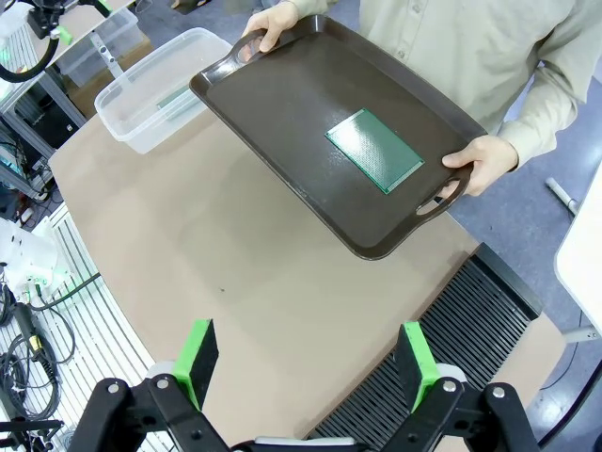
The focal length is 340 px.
The range from the camera to the surface at (336, 40) is 543mm.
Out of the surface at (363, 359) and the surface at (554, 111), the one further from the camera is the surface at (363, 359).
The surface at (112, 99) sits 675mm from the camera.
The camera sees the surface at (395, 188) at a depth of 433mm.
In this photo, of the surface at (504, 338) and the surface at (540, 202), the one closer to the camera is the surface at (504, 338).
The surface at (395, 188) and the surface at (554, 111) are 297mm apart.
